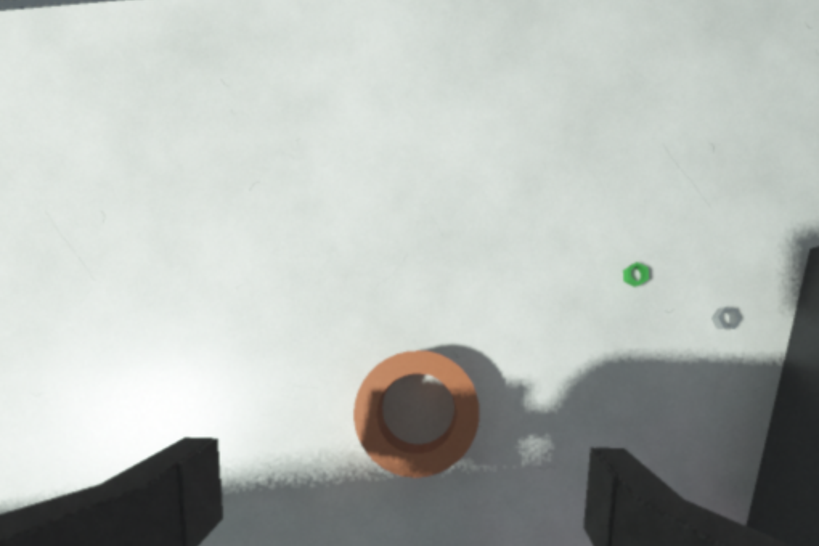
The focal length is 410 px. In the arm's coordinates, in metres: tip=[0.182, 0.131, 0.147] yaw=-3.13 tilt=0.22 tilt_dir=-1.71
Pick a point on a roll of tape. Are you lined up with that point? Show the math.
Roll of tape: pixel (405, 452)
Where the gripper would land: (415, 434)
Offset right in the picture ≈ -0.004 m
Offset up in the picture ≈ -0.004 m
Picture right, in the arm's axes = (cos(yaw), sin(yaw)) = (cos(-3.13), sin(-3.13)) = (-1.000, -0.012)
Picture up, in the arm's axes = (-sin(yaw), cos(yaw)) = (0.012, -1.000)
Move = offset right * picture right + offset up * picture up = -0.004 * (-1.000, -0.012) + (-0.004) * (0.012, -1.000) = (0.004, 0.004) m
Goal = tip + move = (0.182, 0.131) + (0.004, 0.004) = (0.186, 0.135) m
Length of the move = sqrt(0.004^2 + 0.004^2) = 0.006 m
Lined up (within 0.02 m)? 0.006 < 0.02, so yes
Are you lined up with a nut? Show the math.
Nut: pixel (639, 268)
Where the gripper would land: (415, 434)
Offset right in the picture ≈ 0.101 m
Offset up in the picture ≈ 0.077 m
Picture right, in the arm's axes = (cos(yaw), sin(yaw)) = (cos(-3.13), sin(-3.13)) = (-1.000, -0.012)
Picture up, in the arm's axes = (-sin(yaw), cos(yaw)) = (0.012, -1.000)
Move = offset right * picture right + offset up * picture up = 0.101 * (-1.000, -0.012) + 0.077 * (0.012, -1.000) = (-0.100, -0.078) m
Goal = tip + move = (0.182, 0.131) + (-0.100, -0.078) = (0.082, 0.053) m
Length of the move = sqrt((-0.100)^2 + (-0.078)^2) = 0.127 m
Lined up (within 0.02 m)? 0.127 >= 0.02, so no
